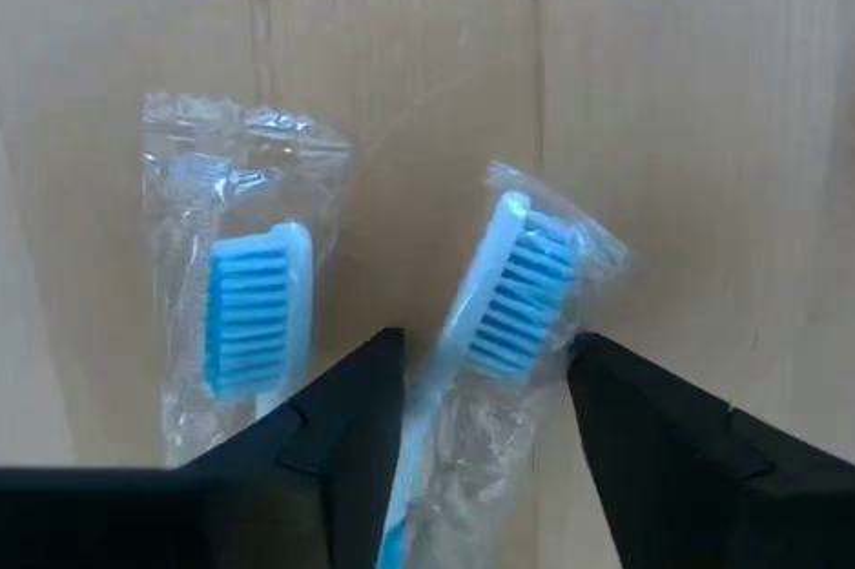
> Please estimate the fingertips' distance from the toothbrush seen at <259, 263>. Report lengths in metres. Use a full sentence.
The straight-line distance between the gripper tips and the toothbrush seen at <259, 263> is 0.04 m.
